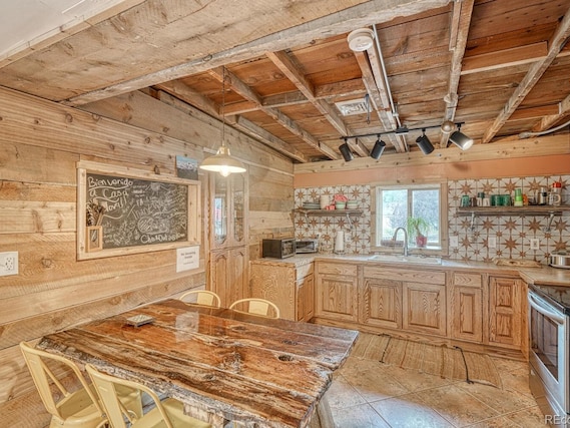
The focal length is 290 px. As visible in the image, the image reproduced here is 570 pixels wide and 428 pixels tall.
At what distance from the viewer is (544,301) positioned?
6.90ft

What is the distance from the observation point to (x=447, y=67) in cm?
197

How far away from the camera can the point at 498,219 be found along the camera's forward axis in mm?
3518

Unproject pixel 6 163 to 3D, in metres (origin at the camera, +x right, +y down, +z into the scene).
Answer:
(-1.54, -0.28, 1.65)

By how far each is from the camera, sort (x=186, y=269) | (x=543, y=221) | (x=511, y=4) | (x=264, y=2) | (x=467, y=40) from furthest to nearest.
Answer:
1. (x=543, y=221)
2. (x=186, y=269)
3. (x=467, y=40)
4. (x=511, y=4)
5. (x=264, y=2)

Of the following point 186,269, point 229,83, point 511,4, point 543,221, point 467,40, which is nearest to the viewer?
point 511,4

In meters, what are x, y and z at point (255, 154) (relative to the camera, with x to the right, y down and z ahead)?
(-0.37, -0.76, 3.79)

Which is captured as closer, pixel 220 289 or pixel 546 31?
pixel 546 31

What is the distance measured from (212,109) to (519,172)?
3.54 m

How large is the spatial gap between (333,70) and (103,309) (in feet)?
7.65

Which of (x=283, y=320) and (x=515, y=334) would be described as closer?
(x=283, y=320)

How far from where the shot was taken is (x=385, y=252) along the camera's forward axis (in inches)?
162

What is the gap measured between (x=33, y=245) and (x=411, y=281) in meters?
3.46

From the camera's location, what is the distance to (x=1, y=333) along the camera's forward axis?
1.63 metres

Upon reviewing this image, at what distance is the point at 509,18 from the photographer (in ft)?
4.97

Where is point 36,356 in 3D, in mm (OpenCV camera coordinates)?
(-1145, 656, 1372)

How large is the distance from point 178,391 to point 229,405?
0.25 m

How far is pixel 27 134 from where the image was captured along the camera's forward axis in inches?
68.5

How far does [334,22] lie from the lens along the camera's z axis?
3.61 ft

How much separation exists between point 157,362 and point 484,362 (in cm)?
316

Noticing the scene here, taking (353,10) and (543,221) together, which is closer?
(353,10)

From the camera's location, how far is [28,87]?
1.66 m

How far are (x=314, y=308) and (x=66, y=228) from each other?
9.79 feet
